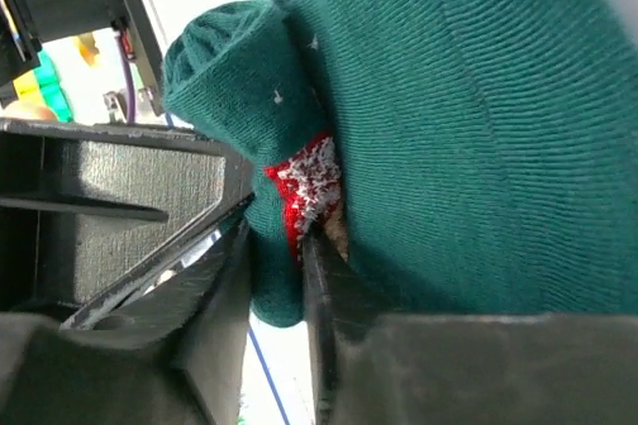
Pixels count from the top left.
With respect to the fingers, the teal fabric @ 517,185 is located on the right.
